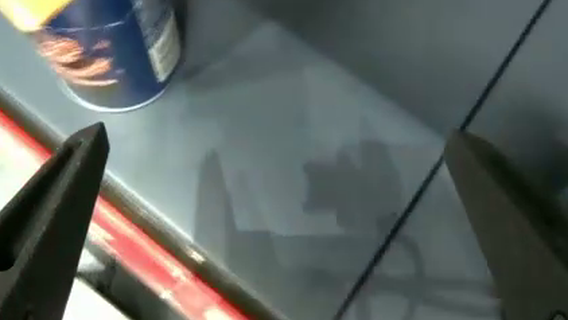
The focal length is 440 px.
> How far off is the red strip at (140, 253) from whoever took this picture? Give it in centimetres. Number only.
21.7
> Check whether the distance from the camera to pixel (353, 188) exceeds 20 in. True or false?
False
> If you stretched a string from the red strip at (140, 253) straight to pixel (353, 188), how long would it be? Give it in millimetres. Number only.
114
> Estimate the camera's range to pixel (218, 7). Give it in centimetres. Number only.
25.7
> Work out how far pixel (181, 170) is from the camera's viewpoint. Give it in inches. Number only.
8.9
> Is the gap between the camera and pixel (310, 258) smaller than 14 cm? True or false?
False
